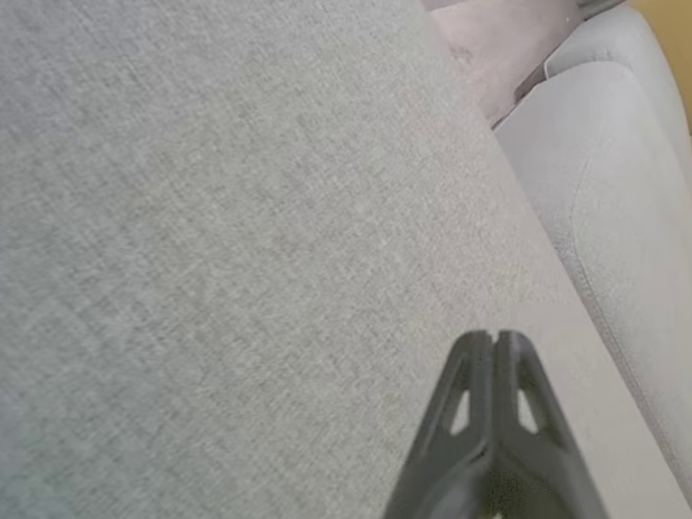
**Question:** quick q: the spot at (605, 73) farther from cam than the spot at (322, 438)? Yes or no?
**Answer:** yes

**Question:** Please compare the spot at (46, 504) and the spot at (648, 299) and say which is nearer to the camera.
**Answer:** Pretty sure it's the spot at (46, 504).

**Question:** How much distance lies between the spot at (605, 73) and the spot at (322, 438), point to point (centimetres)?
**Answer:** 133.0 cm

**Question:** please estimate depth for the spot at (455, 265)
Give it in centimetres.
**Answer:** I'd estimate 26.0 cm.

**Question:** Which is nearest the camera out of the spot at (579, 1) and the spot at (574, 110)?
**Answer:** The spot at (574, 110) is in front.

